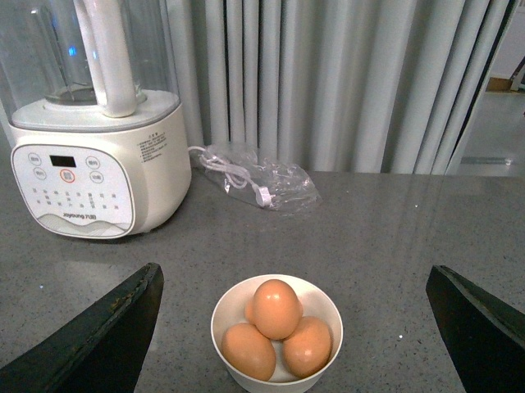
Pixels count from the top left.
1. Across, is the egg bigger than 3 centimetres?
yes
2. The white bowl is how far from the camera?
32.7 centimetres
3. Find the real distance, not the image one, between the egg at (276, 307) and the white bowl at (316, 293).
6.7 centimetres
4. Estimate depth: the egg.
27.5 centimetres
